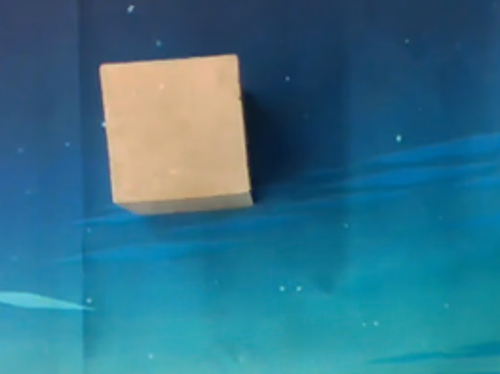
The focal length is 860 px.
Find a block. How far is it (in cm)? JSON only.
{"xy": [173, 111], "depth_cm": 36.8}
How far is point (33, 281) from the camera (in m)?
0.43
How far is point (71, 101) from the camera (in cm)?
42.6
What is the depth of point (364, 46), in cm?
42.5
